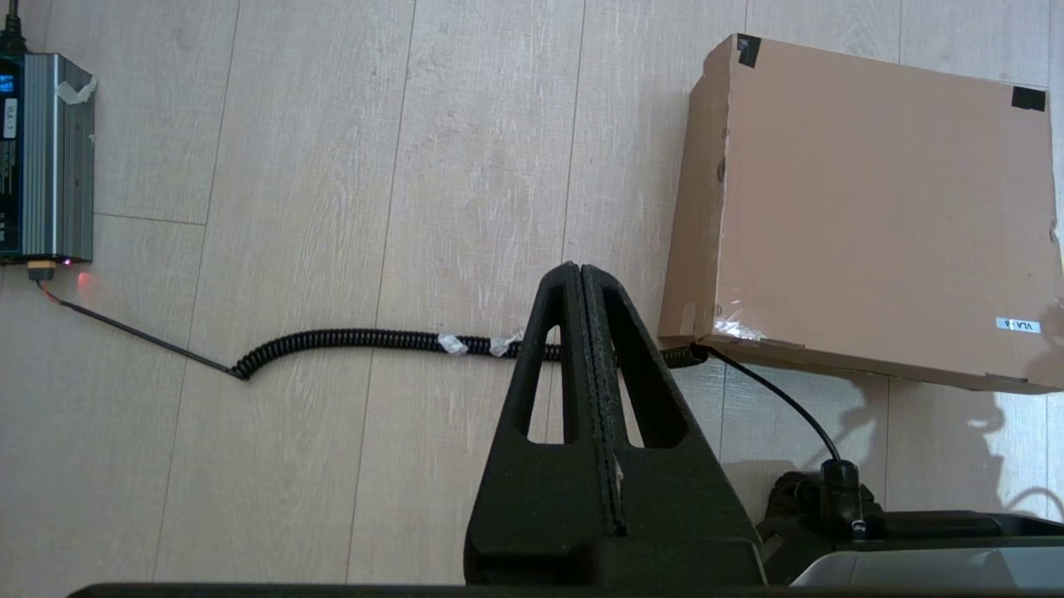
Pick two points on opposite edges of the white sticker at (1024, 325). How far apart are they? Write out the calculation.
True size ≈ 4.1 cm
Opposite edges: (996, 322), (1040, 327)
Apparent size = sqrt((1040 - 996)^2 + (327 - 322)^2) = 44 px
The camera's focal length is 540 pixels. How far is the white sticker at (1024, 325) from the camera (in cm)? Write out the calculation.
Distance from the camera = focal length * true size / apparent size = 540 * 4.1 / 44 = 50.3 cm
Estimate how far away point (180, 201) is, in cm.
62.1
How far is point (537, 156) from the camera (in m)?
0.64
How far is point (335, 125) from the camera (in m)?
0.64
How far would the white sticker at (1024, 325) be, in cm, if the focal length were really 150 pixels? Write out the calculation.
Distance from the camera = focal length * true size / apparent size = 150 * 4.1 / 44 = 14.0 cm
